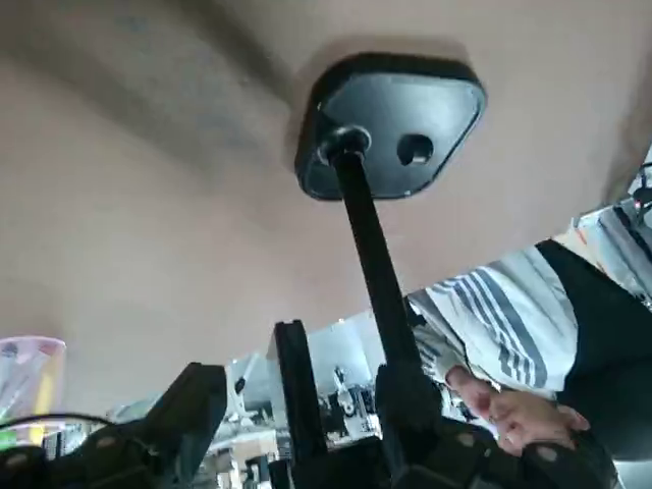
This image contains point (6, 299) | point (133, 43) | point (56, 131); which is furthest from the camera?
point (6, 299)

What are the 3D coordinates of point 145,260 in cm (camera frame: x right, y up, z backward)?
(-17.1, -1.1, -36.4)

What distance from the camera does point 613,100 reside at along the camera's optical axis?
33.3 cm

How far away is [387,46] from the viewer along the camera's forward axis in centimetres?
23.1

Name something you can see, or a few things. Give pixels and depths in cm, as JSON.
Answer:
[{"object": "pole", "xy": [369, 246], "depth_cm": 23.8}]

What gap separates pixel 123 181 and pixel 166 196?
32 millimetres

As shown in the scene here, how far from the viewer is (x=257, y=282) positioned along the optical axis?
0.467m

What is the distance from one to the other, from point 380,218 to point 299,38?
223 mm

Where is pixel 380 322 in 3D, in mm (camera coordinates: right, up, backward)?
(28, -41, -218)

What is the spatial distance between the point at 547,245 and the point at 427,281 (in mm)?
388

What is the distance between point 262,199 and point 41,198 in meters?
0.154

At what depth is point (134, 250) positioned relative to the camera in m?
0.347

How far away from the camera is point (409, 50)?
0.779ft

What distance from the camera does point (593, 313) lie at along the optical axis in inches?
30.62

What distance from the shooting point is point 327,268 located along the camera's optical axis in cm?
48.2

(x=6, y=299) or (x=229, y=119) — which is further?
(x=6, y=299)

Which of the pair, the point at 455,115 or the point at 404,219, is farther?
the point at 404,219

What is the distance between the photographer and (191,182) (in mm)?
291
